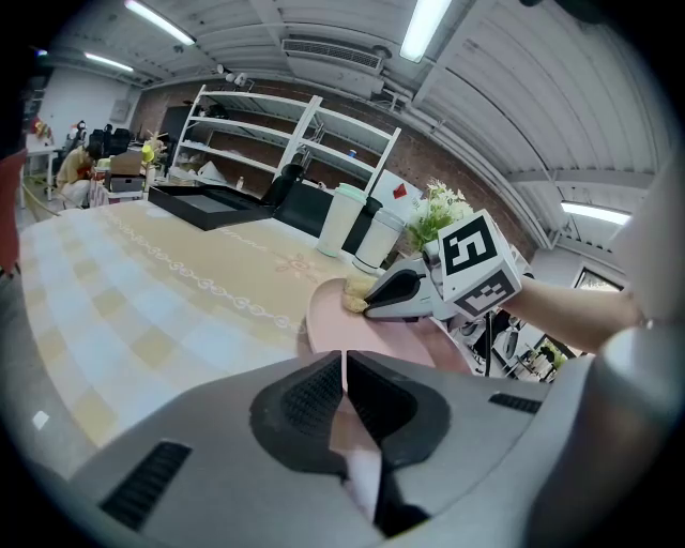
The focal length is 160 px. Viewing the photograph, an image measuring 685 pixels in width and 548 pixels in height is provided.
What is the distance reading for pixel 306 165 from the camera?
203.4 centimetres

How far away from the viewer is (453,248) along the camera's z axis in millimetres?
146

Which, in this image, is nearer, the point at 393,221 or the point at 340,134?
the point at 393,221

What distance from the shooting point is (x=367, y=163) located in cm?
201.5

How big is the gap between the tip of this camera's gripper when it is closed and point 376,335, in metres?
0.120

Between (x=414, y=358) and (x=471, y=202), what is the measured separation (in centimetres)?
303.3

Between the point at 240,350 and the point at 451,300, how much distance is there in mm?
189

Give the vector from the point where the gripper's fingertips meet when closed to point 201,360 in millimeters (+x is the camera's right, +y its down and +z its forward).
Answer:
(-117, 14, -18)

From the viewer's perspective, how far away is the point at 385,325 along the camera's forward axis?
247 mm

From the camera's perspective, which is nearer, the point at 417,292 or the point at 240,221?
the point at 417,292

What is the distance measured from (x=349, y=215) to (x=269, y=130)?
1984 mm

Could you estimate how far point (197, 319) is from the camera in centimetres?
11.7

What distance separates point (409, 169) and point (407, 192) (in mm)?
788

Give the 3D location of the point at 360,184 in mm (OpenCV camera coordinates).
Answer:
(241, -1241, 2094)

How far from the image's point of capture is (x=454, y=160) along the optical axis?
1.894 metres

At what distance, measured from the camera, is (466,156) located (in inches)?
67.50

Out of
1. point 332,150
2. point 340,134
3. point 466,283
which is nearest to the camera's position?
point 466,283

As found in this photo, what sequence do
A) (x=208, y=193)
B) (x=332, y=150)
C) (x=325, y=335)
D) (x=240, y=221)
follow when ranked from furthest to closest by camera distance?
(x=332, y=150), (x=208, y=193), (x=240, y=221), (x=325, y=335)

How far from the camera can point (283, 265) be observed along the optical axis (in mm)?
277

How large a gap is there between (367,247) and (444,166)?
261.5cm

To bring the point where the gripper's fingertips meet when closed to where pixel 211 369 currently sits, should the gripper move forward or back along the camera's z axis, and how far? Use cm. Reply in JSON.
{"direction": "back", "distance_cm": 2.0}

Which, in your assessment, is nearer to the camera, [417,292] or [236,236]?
[417,292]

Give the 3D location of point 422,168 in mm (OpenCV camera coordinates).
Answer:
(1171, -1546, 2006)

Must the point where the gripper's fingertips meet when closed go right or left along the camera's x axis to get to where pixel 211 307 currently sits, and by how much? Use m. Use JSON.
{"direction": "left", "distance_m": 0.141}

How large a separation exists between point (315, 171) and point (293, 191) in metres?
1.112

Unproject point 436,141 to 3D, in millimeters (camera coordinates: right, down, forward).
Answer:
(1357, -1915, 1774)

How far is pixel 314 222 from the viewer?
1360mm
